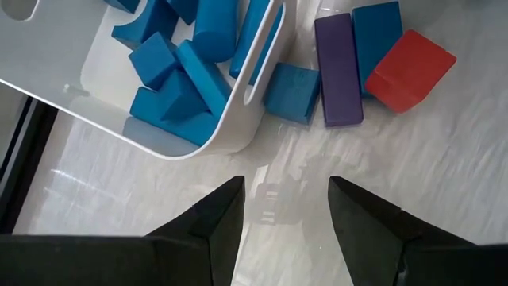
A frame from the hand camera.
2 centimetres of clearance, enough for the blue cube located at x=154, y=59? No.
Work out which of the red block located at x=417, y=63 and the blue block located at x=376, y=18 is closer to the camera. Looks like the red block.
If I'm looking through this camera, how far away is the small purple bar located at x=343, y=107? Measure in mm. It's roughly 170 millimetres from the lens.
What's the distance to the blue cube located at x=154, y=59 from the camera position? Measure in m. The blue cube located at x=154, y=59 sits about 0.19 metres away.
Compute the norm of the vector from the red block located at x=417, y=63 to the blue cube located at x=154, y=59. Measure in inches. Around 7 inches.
